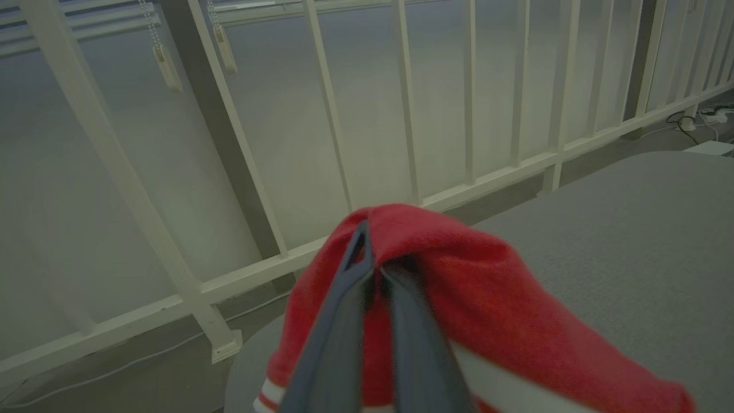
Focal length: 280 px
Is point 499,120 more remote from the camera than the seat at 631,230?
yes
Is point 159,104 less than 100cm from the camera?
yes
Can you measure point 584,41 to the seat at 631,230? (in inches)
37.8in
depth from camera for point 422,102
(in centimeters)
78.3cm
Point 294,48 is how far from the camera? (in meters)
0.634m
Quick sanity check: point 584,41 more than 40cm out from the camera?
yes
